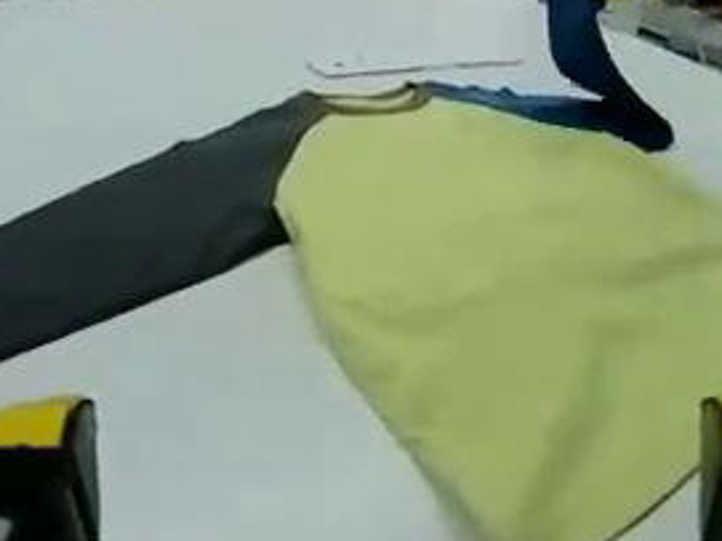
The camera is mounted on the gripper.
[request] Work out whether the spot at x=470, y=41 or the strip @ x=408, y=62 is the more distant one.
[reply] The spot at x=470, y=41
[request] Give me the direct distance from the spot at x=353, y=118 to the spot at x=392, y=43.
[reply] 285 mm
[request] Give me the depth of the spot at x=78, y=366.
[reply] 237 mm
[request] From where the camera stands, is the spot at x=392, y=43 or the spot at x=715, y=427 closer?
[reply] The spot at x=715, y=427
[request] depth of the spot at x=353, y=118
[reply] 468 mm
